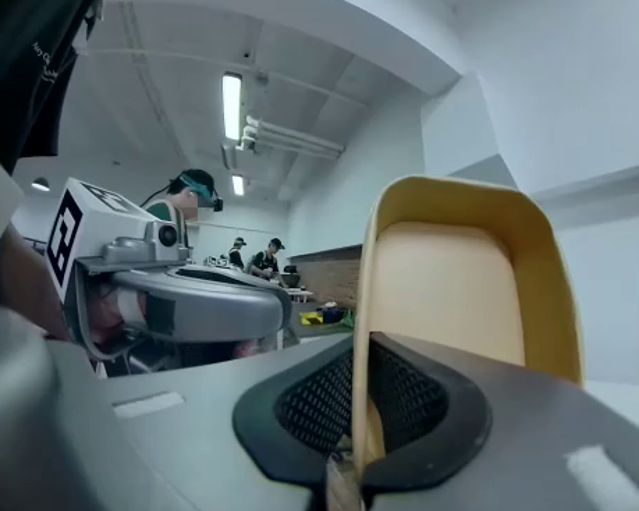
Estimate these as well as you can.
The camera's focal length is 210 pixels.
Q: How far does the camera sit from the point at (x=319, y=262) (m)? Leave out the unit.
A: 3.62
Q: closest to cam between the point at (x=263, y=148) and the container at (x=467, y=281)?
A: container at (x=467, y=281)
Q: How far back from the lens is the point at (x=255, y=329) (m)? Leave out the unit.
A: 0.10
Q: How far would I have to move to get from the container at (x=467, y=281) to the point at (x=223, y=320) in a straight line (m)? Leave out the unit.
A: 0.16
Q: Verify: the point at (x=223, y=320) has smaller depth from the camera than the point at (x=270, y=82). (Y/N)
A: Y
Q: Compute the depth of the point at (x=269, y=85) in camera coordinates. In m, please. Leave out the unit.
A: 2.11
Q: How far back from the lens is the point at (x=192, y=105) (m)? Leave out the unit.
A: 2.67
